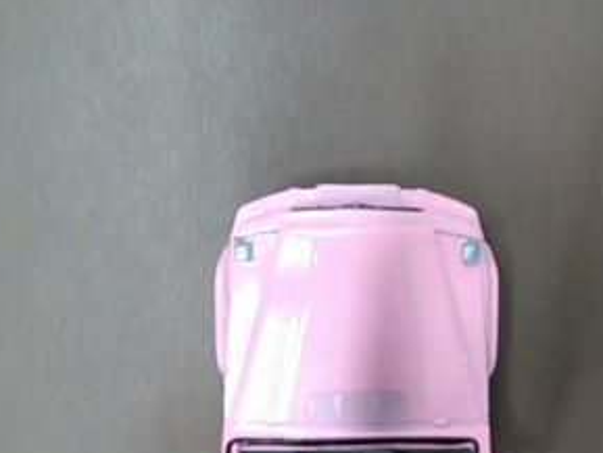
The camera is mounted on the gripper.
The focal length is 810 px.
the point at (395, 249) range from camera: 135 mm
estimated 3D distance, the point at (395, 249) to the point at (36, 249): 79 mm
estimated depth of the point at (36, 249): 173 mm
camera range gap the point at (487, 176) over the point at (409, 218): 25 mm
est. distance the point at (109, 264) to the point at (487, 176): 79 mm
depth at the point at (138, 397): 172 mm
